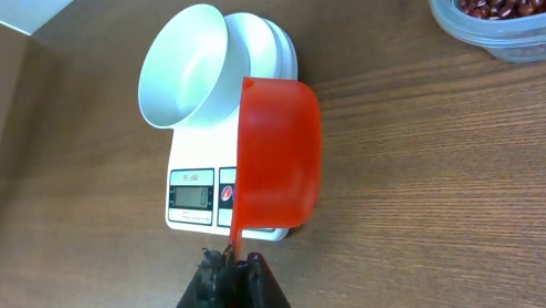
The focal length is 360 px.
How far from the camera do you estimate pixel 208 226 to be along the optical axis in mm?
346

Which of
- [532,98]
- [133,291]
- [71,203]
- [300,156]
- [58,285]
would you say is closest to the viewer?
[300,156]

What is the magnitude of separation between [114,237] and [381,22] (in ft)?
1.326

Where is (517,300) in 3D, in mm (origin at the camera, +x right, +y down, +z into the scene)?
(136, 82, 217)

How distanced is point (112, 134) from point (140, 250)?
20.0 cm

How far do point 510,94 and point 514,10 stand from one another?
0.058m

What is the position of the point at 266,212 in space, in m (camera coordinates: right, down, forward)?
(-0.002, 0.018, 0.113)

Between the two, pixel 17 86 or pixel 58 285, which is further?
pixel 17 86

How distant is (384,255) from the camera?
263mm

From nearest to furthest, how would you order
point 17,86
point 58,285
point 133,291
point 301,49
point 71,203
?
1. point 301,49
2. point 133,291
3. point 58,285
4. point 71,203
5. point 17,86

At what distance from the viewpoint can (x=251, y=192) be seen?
110 millimetres

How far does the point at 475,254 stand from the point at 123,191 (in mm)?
407

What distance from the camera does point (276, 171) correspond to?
110 mm

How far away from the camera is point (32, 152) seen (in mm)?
708

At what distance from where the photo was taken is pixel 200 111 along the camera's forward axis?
0.292 meters

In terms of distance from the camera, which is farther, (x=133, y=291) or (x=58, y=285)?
(x=58, y=285)

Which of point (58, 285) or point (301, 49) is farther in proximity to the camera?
point (58, 285)

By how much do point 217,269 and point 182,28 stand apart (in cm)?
31.6

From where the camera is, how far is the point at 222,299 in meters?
0.071

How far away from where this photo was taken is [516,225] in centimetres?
22.5

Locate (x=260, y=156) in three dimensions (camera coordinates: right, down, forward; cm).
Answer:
(-0.4, 0.1, 11.0)

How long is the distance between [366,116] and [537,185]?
11.7 cm

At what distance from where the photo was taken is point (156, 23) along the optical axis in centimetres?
53.1
